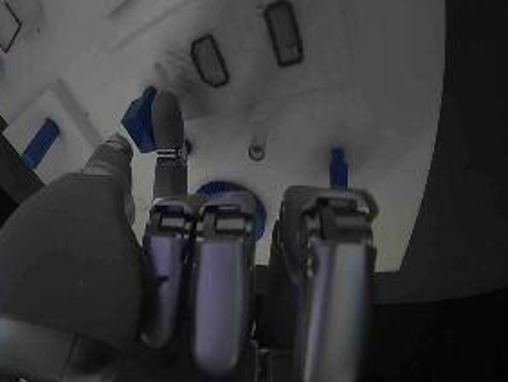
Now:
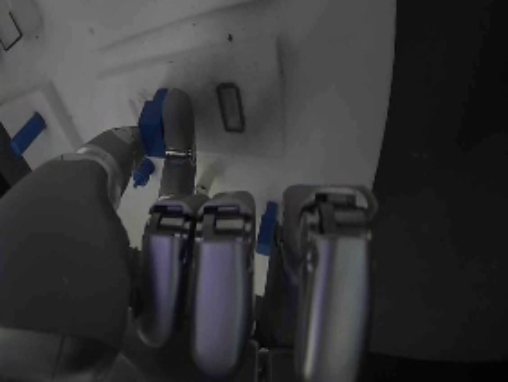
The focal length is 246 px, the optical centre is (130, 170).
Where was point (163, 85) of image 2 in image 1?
[194, 33]
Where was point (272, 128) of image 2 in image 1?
[335, 47]
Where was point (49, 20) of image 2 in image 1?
[50, 3]
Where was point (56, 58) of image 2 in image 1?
[63, 47]
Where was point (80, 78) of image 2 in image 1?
[92, 62]
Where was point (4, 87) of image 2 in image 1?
[10, 105]
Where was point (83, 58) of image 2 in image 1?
[94, 35]
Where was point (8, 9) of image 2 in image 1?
[2, 0]
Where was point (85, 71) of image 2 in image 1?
[98, 50]
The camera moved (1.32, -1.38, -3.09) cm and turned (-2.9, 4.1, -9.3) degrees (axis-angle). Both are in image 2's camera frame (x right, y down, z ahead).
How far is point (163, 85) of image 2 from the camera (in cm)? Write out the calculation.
In image 1: (194, 33)
Lens distortion: too large to triangulate
Depth by eye ≈ 13.6 cm
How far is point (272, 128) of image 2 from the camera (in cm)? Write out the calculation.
In image 1: (335, 47)
Lens distortion: too large to triangulate
Depth by eye ≈ 10.9 cm
